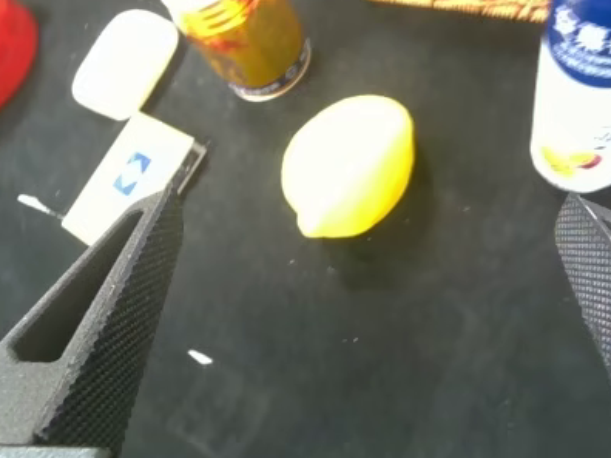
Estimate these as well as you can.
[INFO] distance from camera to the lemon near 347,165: 26.2 centimeters
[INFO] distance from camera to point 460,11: 31.9 centimeters
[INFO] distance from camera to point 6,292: 38.8 centimeters
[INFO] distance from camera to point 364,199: 26.2 centimeters
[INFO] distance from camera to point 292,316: 29.7 centimeters
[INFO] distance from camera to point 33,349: 8.4 centimeters
